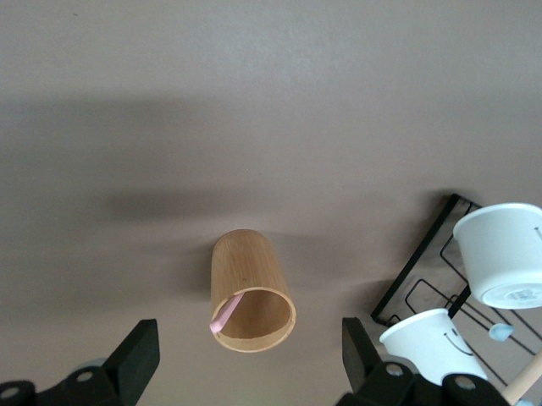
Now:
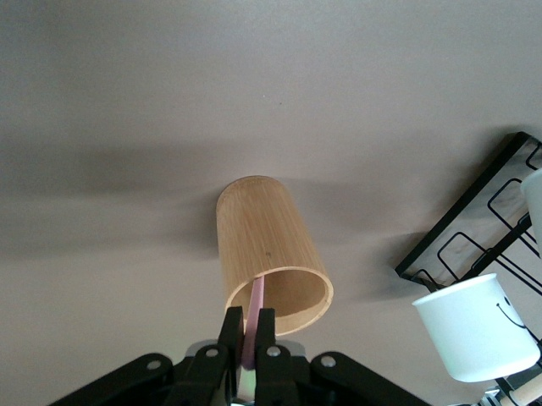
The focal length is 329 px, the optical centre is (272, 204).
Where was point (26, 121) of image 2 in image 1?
[78, 187]
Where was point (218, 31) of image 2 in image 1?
[214, 126]
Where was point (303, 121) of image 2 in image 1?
[277, 186]
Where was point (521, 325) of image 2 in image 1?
[468, 352]
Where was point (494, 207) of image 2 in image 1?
[446, 257]
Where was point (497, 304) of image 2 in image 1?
[444, 334]
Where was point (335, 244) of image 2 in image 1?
[313, 290]
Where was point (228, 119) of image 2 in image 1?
[221, 185]
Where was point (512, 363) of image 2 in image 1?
hidden
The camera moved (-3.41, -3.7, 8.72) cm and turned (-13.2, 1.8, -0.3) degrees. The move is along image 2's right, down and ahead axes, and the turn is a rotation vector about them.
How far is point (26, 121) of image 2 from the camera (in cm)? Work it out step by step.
Match in image 1: (78, 187)
Lens distortion: small
Corrected for the turn = (78, 187) rotated by (13.2, -1.8, 0.3) degrees = (56, 106)
Parallax in x = 56 - 26 = 30 px
Pixels from centre = 56 - 272 = -216 px
Depth = (focal length · move right - pixels from centre · move ahead) / parallax = (329 · (-3.41) - (-216) · 8.72) / 30 = (-1121.89 - (-1883.52)) / 30 = 761.63 / 30 = 25.4 cm
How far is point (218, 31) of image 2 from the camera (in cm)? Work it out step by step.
Match in image 1: (214, 126)
Lens distortion: small
Corrected for the turn = (214, 126) rotated by (13.2, -1.8, 0.3) degrees = (198, 38)
Parallax in x = 198 - 218 = -20 px
Pixels from centre = 198 - 272 = -74 px
Depth = (focal length · move right - pixels from centre · move ahead) / parallax = (329 · (-3.41) - (-74) · 8.72) / (-20) = (-1121.89 - (-645.28)) / (-20) = -476.61 / (-20) = 23.8 cm
